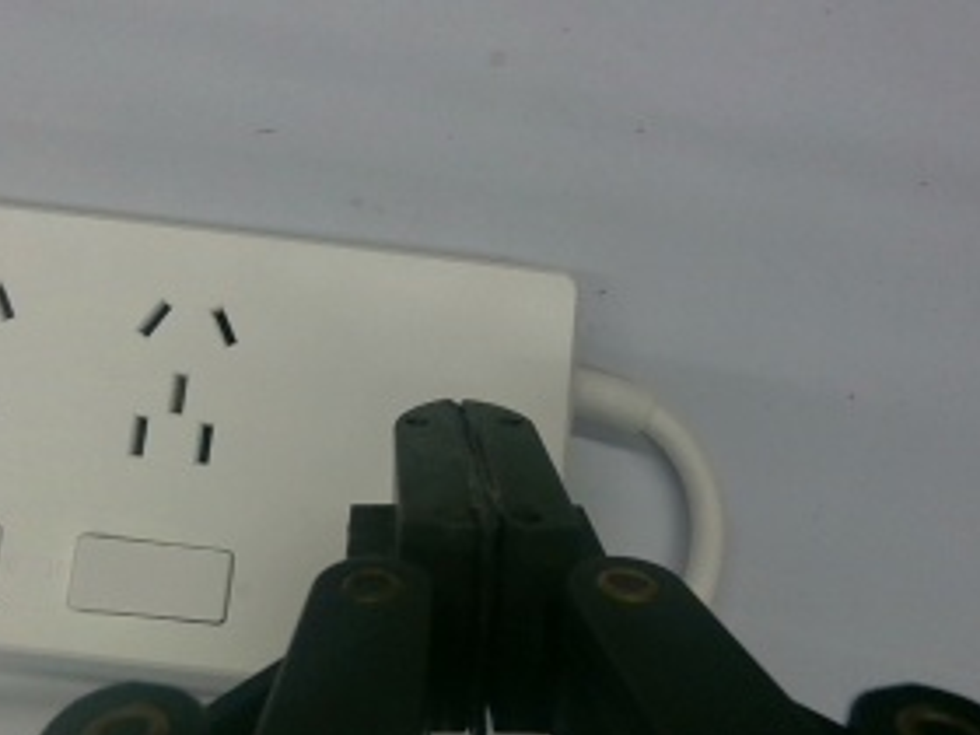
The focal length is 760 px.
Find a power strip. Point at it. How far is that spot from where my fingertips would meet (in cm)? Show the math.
Where the fingertips would meet: at (450, 477), depth ≈ 11.2 cm
Power strip: at (22, 418), depth ≈ 14.4 cm
Ahead = object depth − fingertip depth = 14.4 − 11.2 = 3.2 cm
Right of the fingertips ≈ -7.9 cm
Down from the fingertips ≈ -0.9 cm
Distance = √(ahead² + right² + down²) = √(3.2² + (-7.9)² + (-0.9)²) = 8.6 cm
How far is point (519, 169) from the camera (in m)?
0.180
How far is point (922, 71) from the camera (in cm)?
18.8
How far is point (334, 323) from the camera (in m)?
0.149
